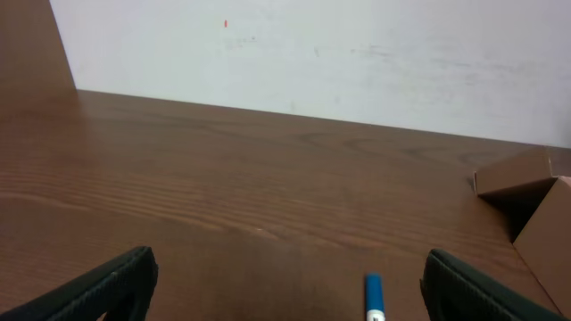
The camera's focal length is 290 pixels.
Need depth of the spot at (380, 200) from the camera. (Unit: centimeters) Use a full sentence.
The spot at (380, 200) lies at roughly 40.2 cm from the camera.
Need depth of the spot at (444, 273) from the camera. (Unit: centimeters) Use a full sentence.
The spot at (444, 273) lies at roughly 8.2 cm from the camera.
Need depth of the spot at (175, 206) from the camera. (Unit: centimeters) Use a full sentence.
The spot at (175, 206) lies at roughly 36.3 cm from the camera.
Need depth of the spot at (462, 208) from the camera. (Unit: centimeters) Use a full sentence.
The spot at (462, 208) lies at roughly 40.0 cm from the camera.
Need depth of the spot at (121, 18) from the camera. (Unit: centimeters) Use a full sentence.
The spot at (121, 18) lies at roughly 57.2 cm from the camera.
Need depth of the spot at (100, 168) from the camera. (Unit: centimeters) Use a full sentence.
The spot at (100, 168) lies at roughly 41.9 cm from the camera.
